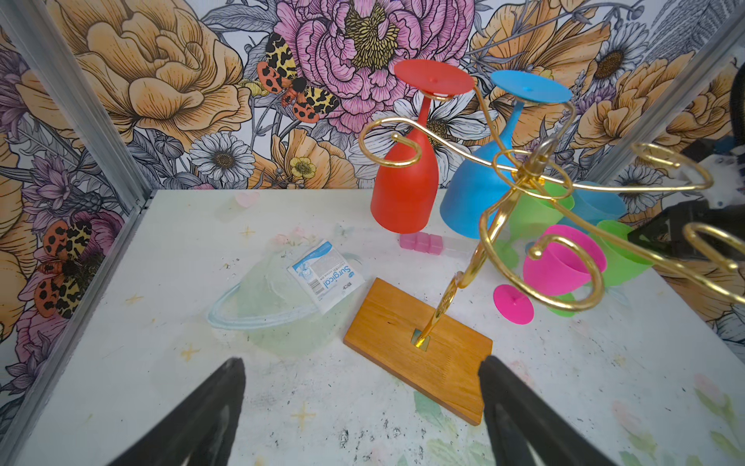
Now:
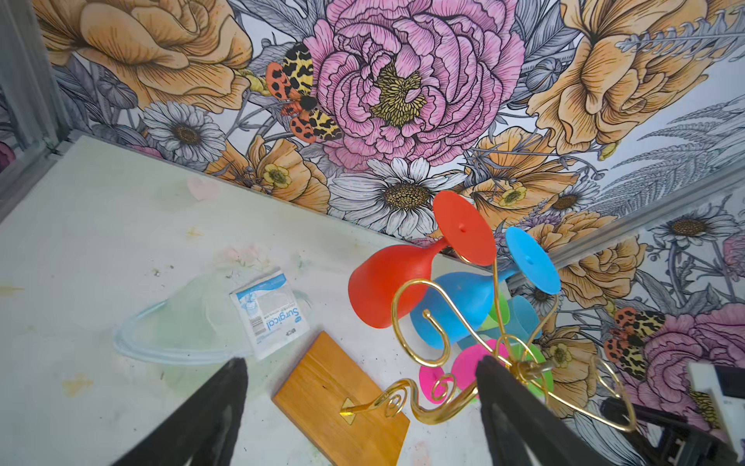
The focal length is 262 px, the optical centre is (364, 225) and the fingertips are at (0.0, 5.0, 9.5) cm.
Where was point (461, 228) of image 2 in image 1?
[432, 80]
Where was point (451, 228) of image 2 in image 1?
[421, 82]
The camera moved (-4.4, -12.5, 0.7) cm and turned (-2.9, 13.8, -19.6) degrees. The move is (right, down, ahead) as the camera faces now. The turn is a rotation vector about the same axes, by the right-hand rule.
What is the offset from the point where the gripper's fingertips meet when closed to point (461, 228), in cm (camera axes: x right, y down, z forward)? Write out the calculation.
Match in image 1: (432, 80)
Lens distortion: small
Without the rotation = (432, 80) rotated by (2.9, -13.8, 19.6) degrees = (415, 91)
Disparity in y = 91 - 228 = -137 px
Pixels from centre = 91 - 225 = -134 px
Depth = (focal length · move down - pixels from centre · move ahead) / disparity = (262 · (-12.5) - (-134) · 0.7) / (-137) = (-3275 - (-93.8)) / (-137) = -3181.2 / (-137) = 23.2 cm
Right of the camera = (x - centre x) · depth / focal length = (461 - 364) · 23.2 / 262 = 8.6 cm
Down from the camera = (y - centre y) · depth / focal length = (228 - 225) · 23.2 / 262 = 0.3 cm
From the fingertips = (right, down, depth) - fingertips = (8.6, 0.3, 23.2) - (0.0, 5.0, 9.5) = (8.6, -4.7, 13.7) cm
If I closed now, would that point be between the fingertips? no
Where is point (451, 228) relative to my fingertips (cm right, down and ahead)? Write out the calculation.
Match in image 1: (421, 82)
Lens distortion: small
Without the rotation = (421, 82) rotated by (2.9, -13.8, 19.6) degrees = (405, 88)
Disparity in y = 88 - 228 = -140 px
Pixels from centre = 88 - 225 = -137 px
Depth = (focal length · move down - pixels from centre · move ahead) / disparity = (262 · (-12.5) - (-137) · 0.7) / (-140) = (-3275 - (-95.9)) / (-140) = -3179.1 / (-140) = 22.7 cm
Right of the camera = (x - centre x) · depth / focal length = (451 - 364) · 22.7 / 262 = 7.5 cm
Down from the camera = (y - centre y) · depth / focal length = (228 - 225) · 22.7 / 262 = 0.3 cm
From the fingertips = (right, down, depth) - fingertips = (7.5, 0.3, 22.7) - (0.0, 5.0, 9.5) = (7.5, -4.7, 13.2) cm
If I closed now, would that point be between the fingertips? no
